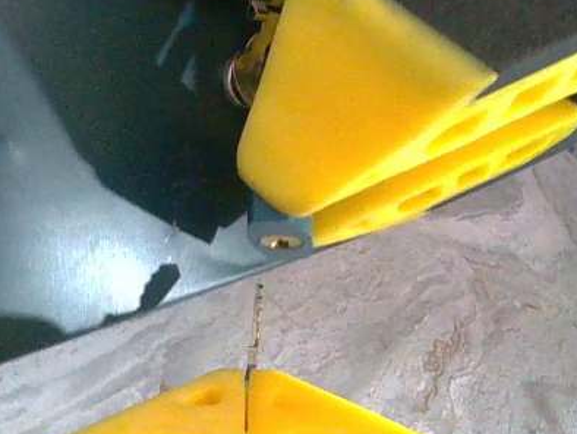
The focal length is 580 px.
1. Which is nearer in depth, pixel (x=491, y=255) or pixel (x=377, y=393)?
pixel (x=377, y=393)
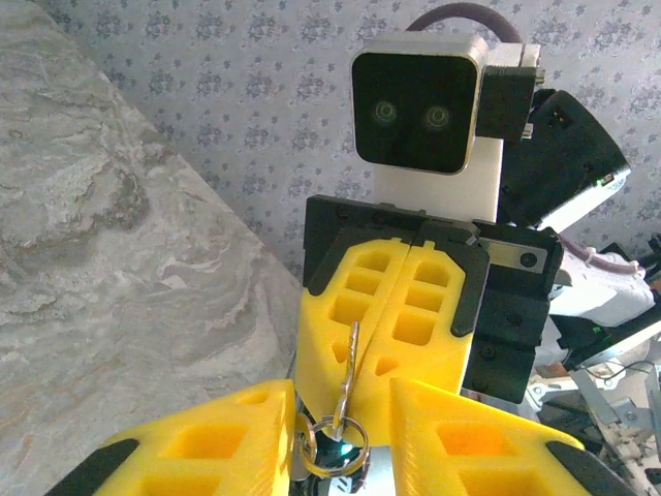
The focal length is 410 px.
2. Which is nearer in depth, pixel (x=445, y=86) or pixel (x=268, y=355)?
pixel (x=445, y=86)
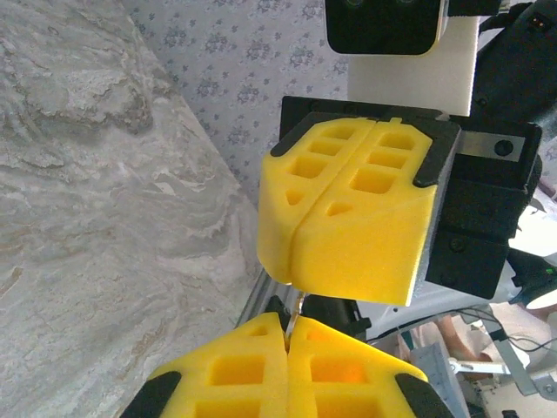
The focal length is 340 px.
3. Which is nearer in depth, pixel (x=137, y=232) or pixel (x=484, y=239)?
pixel (x=484, y=239)
